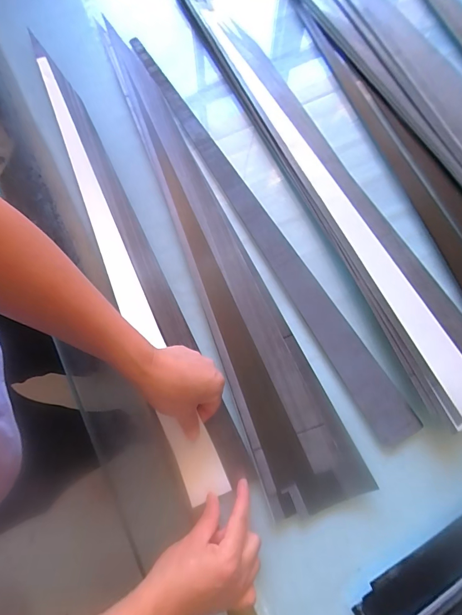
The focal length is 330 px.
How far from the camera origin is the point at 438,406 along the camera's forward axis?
40.7cm

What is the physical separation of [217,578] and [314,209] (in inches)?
17.97

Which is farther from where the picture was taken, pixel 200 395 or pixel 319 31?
pixel 319 31

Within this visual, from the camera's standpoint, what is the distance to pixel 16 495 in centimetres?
68.7

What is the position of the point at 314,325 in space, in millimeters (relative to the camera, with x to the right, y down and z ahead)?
(114, 25, 453)

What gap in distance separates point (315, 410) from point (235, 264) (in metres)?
0.22

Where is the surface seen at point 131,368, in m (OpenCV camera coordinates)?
(-0.093, 0.057, 0.310)

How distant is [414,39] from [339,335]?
0.59 metres

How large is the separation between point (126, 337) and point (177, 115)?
0.41 meters

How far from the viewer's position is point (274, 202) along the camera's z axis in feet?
1.65

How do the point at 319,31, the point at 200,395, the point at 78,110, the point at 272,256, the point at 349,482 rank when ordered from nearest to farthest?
the point at 200,395 → the point at 349,482 → the point at 272,256 → the point at 78,110 → the point at 319,31

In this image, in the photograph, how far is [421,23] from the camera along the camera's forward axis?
30.02 inches

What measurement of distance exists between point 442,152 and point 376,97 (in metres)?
0.15

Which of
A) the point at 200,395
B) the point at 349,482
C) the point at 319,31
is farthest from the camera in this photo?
the point at 319,31

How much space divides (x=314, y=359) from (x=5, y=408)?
371 millimetres

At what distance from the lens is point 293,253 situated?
1.545 feet

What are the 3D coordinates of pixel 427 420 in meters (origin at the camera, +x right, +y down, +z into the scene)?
(0.245, 0.141, 0.413)

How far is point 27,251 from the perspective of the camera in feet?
0.87

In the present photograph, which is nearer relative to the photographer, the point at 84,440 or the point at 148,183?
the point at 148,183

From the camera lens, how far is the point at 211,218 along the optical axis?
0.48m

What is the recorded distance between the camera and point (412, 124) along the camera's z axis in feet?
1.84

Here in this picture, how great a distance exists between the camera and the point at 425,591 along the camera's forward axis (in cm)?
36.0

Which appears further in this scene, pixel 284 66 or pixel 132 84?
pixel 284 66
